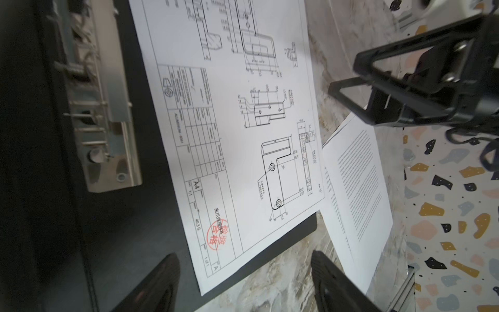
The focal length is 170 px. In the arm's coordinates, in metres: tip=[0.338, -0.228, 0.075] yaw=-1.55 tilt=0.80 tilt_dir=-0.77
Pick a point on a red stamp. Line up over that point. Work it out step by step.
Red stamp: pixel (217, 234)
Spot straight below the gripper: (199, 235)
Offset right in the image ~ 0.016 m
Offset up in the image ~ -0.002 m
Image right, in the arm's axes = (cos(yaw), sin(yaw)) = (cos(-1.55), sin(-1.55)) = (0.021, -1.000)
Image up, in the arm's axes = (-sin(yaw), cos(yaw)) = (1.000, 0.021)
Move = offset right * image right + offset up * image up = 0.016 * (0.021, -1.000) + (-0.002) * (1.000, 0.021) = (-0.002, -0.016) m
Goal = tip + move = (0.338, -0.228) + (-0.002, -0.016) = (0.336, -0.244) m
Distance to move = sqrt((-0.002)**2 + (-0.016)**2) = 0.016 m
Lined up before the move (within 0.02 m)? 0.016 < 0.02, so yes
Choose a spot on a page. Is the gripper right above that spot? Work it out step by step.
Page: pixel (226, 52)
Spot straight below the gripper: (199, 235)
Offset right in the image ~ 0.022 m
Offset up in the image ~ 0.152 m
Image right, in the arm's axes = (cos(yaw), sin(yaw)) = (cos(-1.55), sin(-1.55)) = (0.021, -1.000)
Image up, in the arm's axes = (-sin(yaw), cos(yaw)) = (1.000, 0.021)
Move = offset right * image right + offset up * image up = 0.022 * (0.021, -1.000) + 0.152 * (1.000, 0.021) = (0.152, -0.019) m
Goal = tip + move = (0.338, -0.228) + (0.152, -0.019) = (0.490, -0.247) m
Distance to move = sqrt(0.152**2 + (-0.019)**2) = 0.153 m
Lined up (within 0.02 m)? 0.153 >= 0.02, so no
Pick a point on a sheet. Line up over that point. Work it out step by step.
Sheet: pixel (359, 222)
Spot straight below the gripper: (199, 235)
Offset right in the image ~ 0.312 m
Offset up in the image ~ -0.037 m (as if seen from straight overhead; perspective puts the point's pixel above the landing spot)
Image right, in the arm's axes = (cos(yaw), sin(yaw)) = (cos(-1.55), sin(-1.55)) = (0.021, -1.000)
Image up, in the arm's axes = (-sin(yaw), cos(yaw)) = (1.000, 0.021)
Move = offset right * image right + offset up * image up = 0.312 * (0.021, -1.000) + (-0.037) * (1.000, 0.021) = (-0.030, -0.313) m
Goal = tip + move = (0.338, -0.228) + (-0.030, -0.313) = (0.308, -0.541) m
Distance to move = sqrt((-0.030)**2 + (-0.313)**2) = 0.314 m
Lined up before the move (within 0.02 m)? 0.314 >= 0.02, so no
